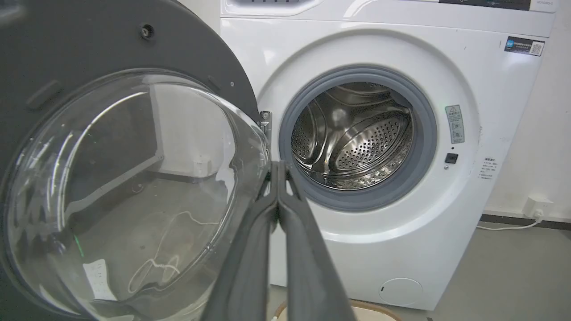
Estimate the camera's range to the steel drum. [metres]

Depth: 0.846 m.

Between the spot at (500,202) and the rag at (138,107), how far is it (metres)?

I don't see the rag anywhere in the frame.

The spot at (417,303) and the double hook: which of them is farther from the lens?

I can't spot any double hook.

